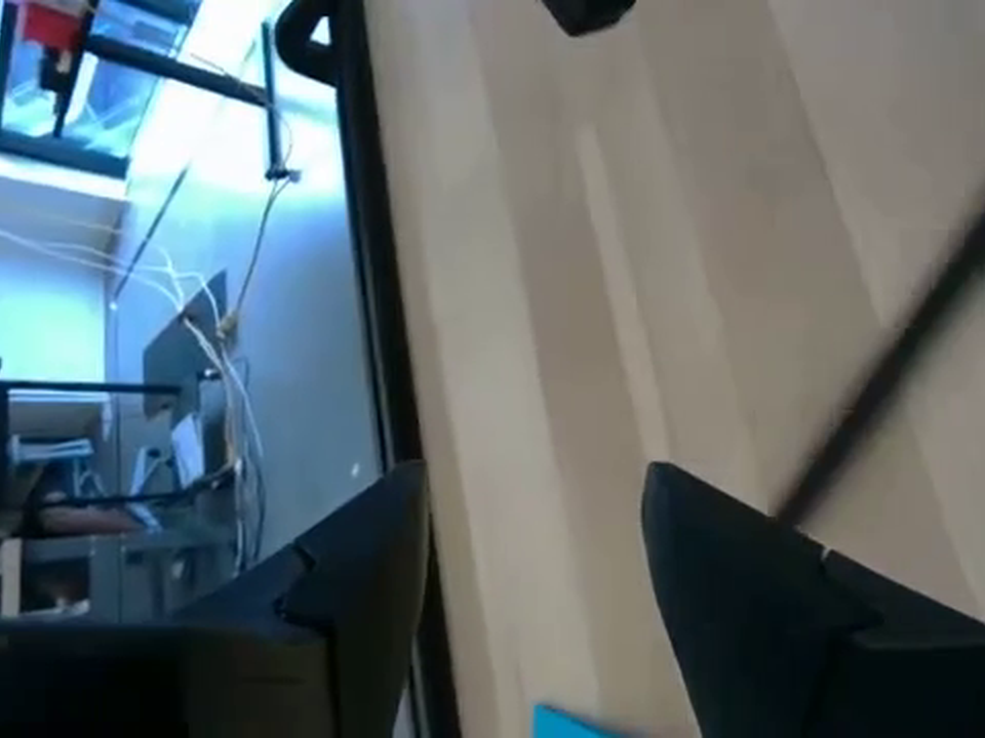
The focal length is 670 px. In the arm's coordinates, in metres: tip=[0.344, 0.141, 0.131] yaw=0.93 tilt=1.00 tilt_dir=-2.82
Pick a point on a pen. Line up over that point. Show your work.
Pen: at (934, 308)
Going straight down, the gripper lands at: (886, 485)
Offset right in the picture: about 0.017 m
Offset up in the picture: about 0.050 m
Picture right, in the arm's axes = (cos(yaw), sin(yaw)) = (cos(0.93), sin(0.93)) = (0.598, 0.802)
Picture up, in the arm's axes = (-sin(yaw), cos(yaw)) = (-0.802, 0.598)
Move = offset right * picture right + offset up * picture up = 0.017 * (0.598, 0.802) + 0.050 * (-0.802, 0.598) = (-0.030, 0.044) m
New position = tip + move = (0.344, 0.141) + (-0.030, 0.044) = (0.314, 0.185) m
Distance to move = sqrt((-0.030)^2 + 0.044^2) = 0.053 m
Lined up to begin with (within 0.02 m)? 0.053 >= 0.02, so no
